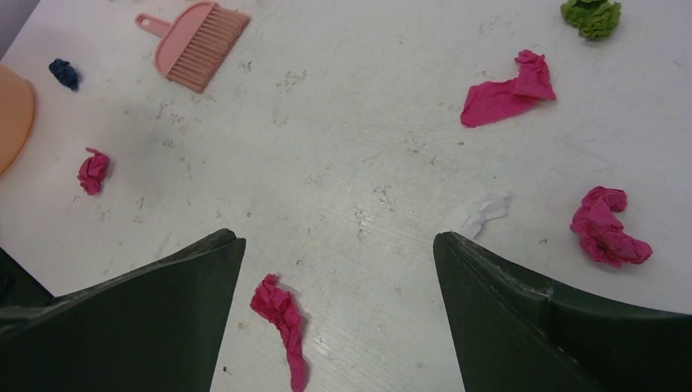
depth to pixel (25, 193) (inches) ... 19.5
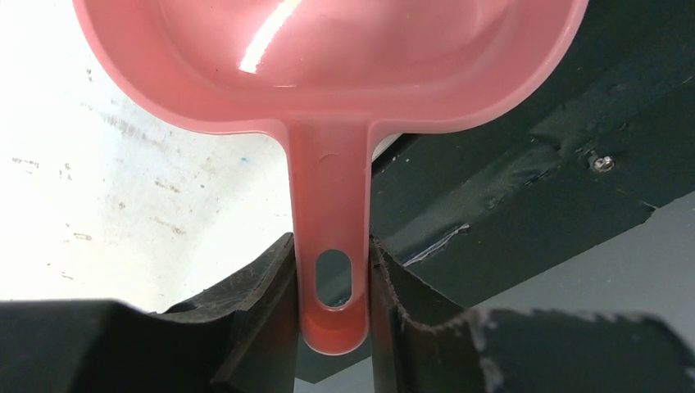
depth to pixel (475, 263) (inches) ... 8.9
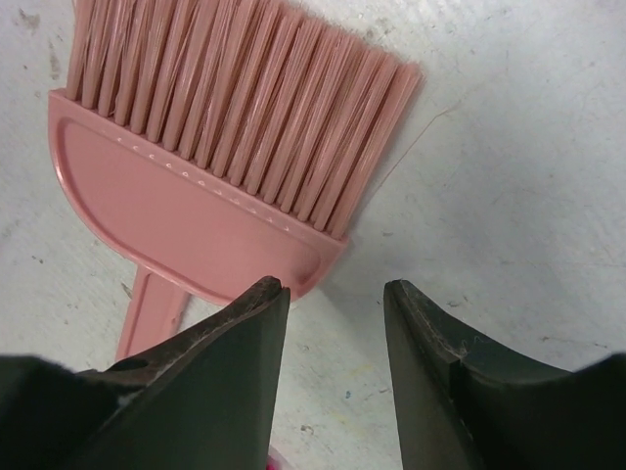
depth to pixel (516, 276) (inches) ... 5.8
